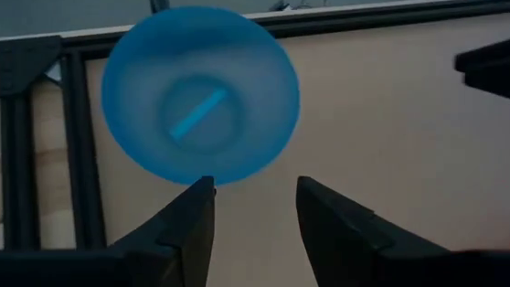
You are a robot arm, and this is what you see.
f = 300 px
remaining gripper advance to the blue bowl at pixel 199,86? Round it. Around 0.24 m to go.
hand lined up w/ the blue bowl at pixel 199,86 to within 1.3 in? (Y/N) N
